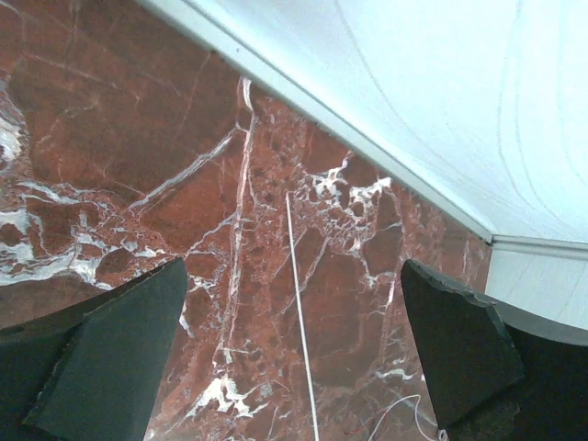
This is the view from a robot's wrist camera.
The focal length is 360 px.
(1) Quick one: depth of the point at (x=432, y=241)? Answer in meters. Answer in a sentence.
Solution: Measured from the camera, the point at (x=432, y=241) is 0.600 meters away.
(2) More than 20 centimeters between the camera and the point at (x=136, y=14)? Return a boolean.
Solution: true
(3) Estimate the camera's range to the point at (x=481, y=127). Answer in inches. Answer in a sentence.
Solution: From where the picture was taken, the point at (x=481, y=127) is about 14.6 inches away.
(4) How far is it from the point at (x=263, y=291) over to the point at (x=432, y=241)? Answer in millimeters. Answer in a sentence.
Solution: The Euclidean distance from the point at (x=263, y=291) to the point at (x=432, y=241) measures 353 millimeters.
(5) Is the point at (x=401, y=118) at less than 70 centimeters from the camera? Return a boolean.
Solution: true
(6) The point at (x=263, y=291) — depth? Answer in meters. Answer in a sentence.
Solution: Measured from the camera, the point at (x=263, y=291) is 0.367 meters away.
